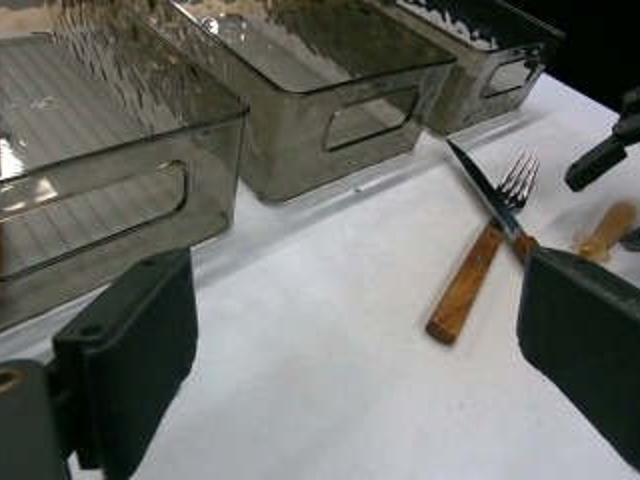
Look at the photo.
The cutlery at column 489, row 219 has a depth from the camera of 30.8 centimetres.
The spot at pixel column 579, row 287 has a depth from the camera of 8.0 centimetres.
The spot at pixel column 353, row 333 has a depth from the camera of 21.6 centimetres.
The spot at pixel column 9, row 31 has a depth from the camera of 33.1 centimetres.
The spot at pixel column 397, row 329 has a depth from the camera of 22.4 centimetres.
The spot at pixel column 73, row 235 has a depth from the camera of 17.7 centimetres.
